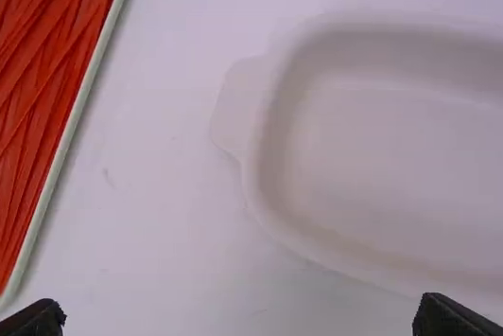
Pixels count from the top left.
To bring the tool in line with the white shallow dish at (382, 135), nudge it right.
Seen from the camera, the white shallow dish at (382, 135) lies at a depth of 23 centimeters.
